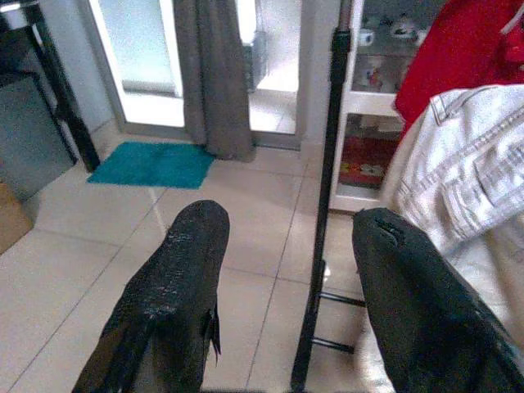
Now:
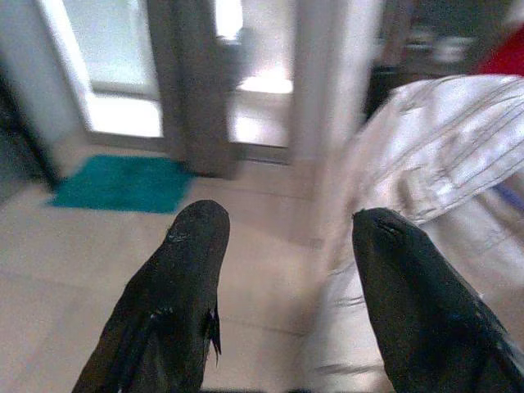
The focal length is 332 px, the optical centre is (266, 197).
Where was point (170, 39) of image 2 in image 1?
[197, 39]
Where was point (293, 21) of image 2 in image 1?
[300, 23]
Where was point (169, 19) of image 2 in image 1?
[197, 22]
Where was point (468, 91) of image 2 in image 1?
moved
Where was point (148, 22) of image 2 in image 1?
[179, 25]
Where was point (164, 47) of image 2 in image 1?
[191, 45]
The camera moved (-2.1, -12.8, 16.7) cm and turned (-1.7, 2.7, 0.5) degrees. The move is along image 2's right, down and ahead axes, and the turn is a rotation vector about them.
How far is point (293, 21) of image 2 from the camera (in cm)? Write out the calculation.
Match in image 1: (300, 23)
Lens distortion: small
Without the rotation = (300, 23) rotated by (1.7, -2.7, -0.5) degrees = (283, 11)
Parallax in x = 283 − 293 = -10 px
Pixels from centre = 283 − 266 = 17 px
Depth = (focal length × move right − pixels from centre × move ahead) ÷ parallax = (332 × (-2.1) − 17 × 16.7) ÷ (-10) = (-697.2 − 283.9) ÷ (-10) = -981.1 ÷ (-10) = 98.1 cm
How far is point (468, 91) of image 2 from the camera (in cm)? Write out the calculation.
Match in image 1: it moved, so can't triangulate
Depth ≈ 25.3 cm
